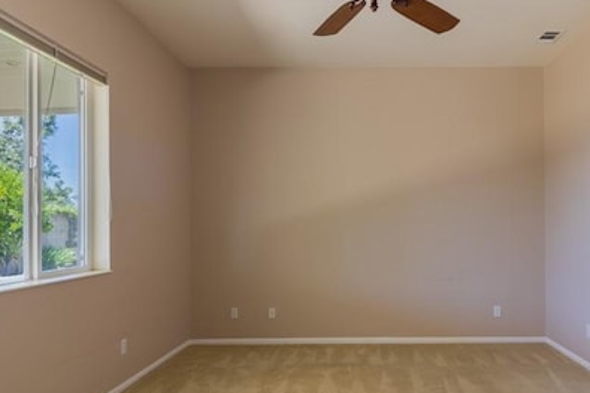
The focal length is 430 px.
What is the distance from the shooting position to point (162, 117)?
4245 mm

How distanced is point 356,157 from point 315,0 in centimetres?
170

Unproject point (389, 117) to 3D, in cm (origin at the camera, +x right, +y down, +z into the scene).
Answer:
(101, -83, 455)

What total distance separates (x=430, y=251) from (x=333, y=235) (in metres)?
1.04

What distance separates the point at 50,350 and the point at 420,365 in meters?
2.69

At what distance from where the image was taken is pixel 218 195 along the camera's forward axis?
4.76 meters

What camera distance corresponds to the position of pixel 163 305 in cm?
409

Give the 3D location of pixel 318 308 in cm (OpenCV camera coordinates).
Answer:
(27, 118, 449)

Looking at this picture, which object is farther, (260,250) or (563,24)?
(260,250)

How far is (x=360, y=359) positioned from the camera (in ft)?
12.5

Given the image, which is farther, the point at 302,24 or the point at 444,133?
the point at 444,133

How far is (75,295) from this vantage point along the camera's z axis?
2.92m

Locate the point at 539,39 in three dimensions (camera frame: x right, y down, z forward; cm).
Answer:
(219, -140, 368)

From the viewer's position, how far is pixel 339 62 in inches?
176

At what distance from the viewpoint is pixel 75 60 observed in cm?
302

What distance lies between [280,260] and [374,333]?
4.11 feet

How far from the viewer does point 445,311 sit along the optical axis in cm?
427

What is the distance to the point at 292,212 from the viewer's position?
15.2ft

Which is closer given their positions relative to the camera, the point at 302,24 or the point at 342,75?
the point at 302,24

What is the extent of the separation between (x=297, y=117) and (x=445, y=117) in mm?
1560

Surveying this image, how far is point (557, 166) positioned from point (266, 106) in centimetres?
302
